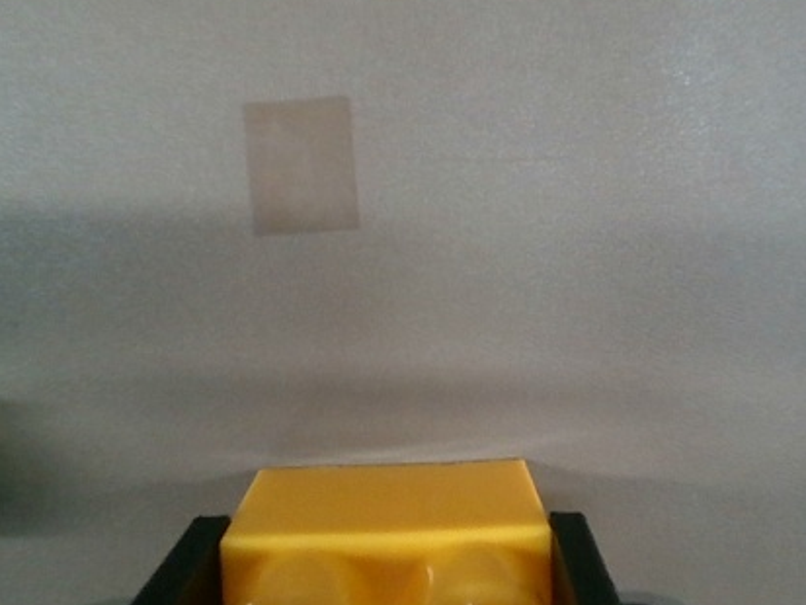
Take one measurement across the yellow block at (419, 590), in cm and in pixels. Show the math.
True size ≈ 6.0 cm
Edge pixels: (225, 590), (549, 590)
Size in the image = 549 - 225 = 324 px
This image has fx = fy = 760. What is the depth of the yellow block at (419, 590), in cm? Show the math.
Distance from the camera = focal length × true size / size in the image = 760 × 6.0 / 324 = 14.1 cm
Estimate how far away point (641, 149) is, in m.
0.172
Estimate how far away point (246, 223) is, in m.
0.168
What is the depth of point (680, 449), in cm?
17.7
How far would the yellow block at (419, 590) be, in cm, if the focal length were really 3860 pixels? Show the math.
Distance from the camera = focal length × true size / size in the image = 3860 × 6.0 / 324 = 71.5 cm
